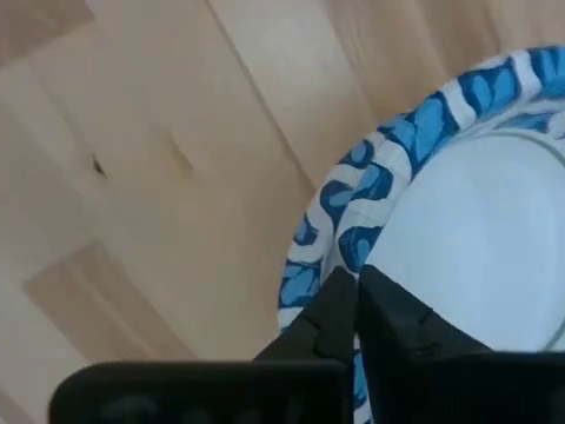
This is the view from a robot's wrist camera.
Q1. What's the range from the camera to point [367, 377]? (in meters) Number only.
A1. 0.084

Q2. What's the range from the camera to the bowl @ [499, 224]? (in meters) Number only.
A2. 0.169

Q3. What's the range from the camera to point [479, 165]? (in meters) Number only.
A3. 0.155

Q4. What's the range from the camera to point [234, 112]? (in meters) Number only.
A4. 0.172

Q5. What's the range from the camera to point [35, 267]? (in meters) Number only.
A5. 0.171

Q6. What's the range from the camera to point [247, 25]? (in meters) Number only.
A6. 0.166

